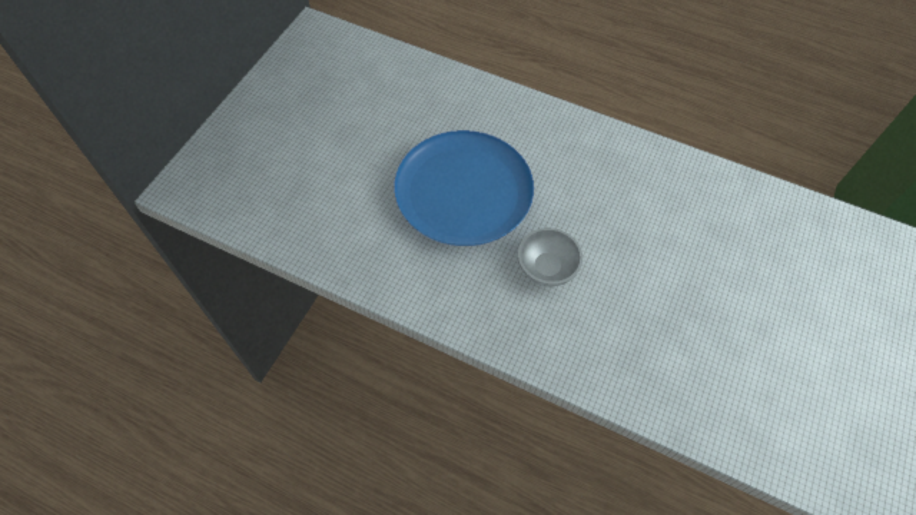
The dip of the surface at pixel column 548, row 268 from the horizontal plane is 2 degrees.
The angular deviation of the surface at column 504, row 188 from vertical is 90 degrees.
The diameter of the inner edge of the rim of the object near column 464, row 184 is 0.228 m.
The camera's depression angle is 61 degrees.
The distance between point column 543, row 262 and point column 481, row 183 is 0.177 m.
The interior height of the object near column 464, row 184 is 0.019 m.
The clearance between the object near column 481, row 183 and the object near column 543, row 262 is 0.025 m.
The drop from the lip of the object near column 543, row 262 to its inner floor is 0.029 m.
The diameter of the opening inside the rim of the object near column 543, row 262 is 0.091 m.
